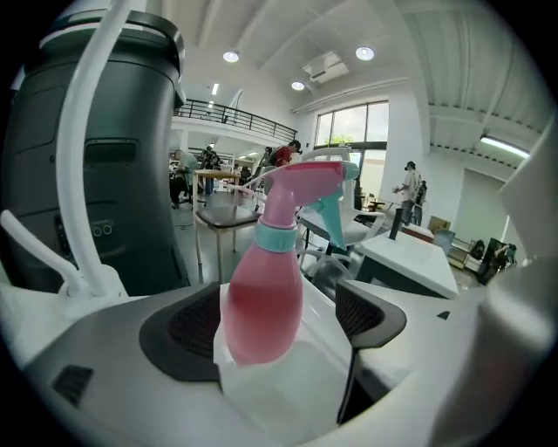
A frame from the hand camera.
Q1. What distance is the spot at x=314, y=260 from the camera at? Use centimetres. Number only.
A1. 117.8

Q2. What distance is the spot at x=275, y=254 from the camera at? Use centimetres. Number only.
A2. 9.2

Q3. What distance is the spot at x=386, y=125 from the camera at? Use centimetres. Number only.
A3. 308.9

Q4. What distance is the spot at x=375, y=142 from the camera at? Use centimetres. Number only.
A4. 355.3

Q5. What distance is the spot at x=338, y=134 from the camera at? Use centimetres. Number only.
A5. 466.0

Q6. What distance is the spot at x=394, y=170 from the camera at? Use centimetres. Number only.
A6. 307.2

